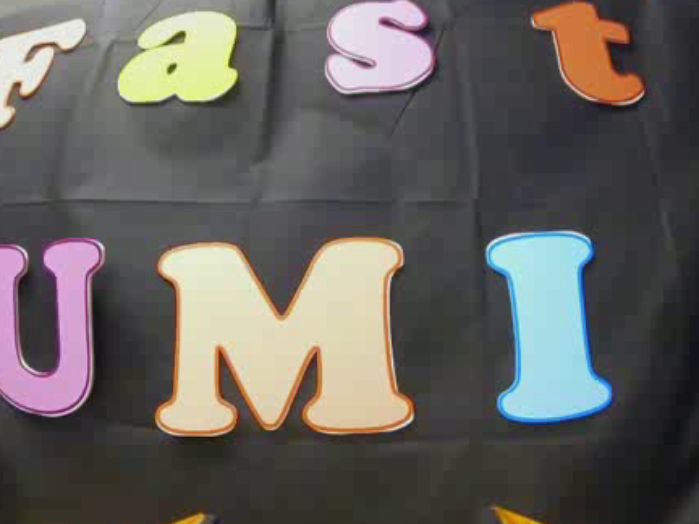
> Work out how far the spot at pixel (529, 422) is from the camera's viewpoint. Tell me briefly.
The spot at pixel (529, 422) lies at roughly 26.1 in from the camera.
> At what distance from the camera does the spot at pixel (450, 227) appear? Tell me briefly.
Relative to the camera, the spot at pixel (450, 227) sits at a depth of 31.2 in.
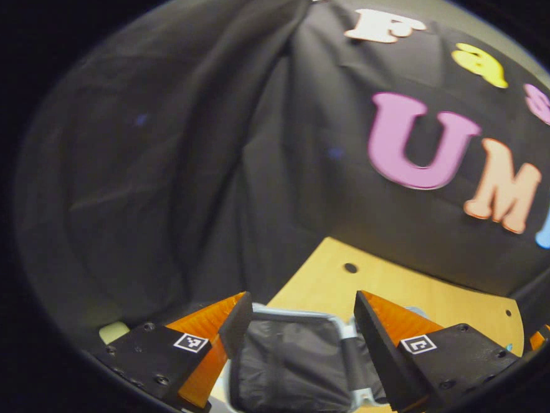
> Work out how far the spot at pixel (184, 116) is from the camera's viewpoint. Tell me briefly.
The spot at pixel (184, 116) lies at roughly 18.9 in from the camera.
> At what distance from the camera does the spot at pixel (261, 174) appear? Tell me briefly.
Relative to the camera, the spot at pixel (261, 174) sits at a depth of 30.2 in.
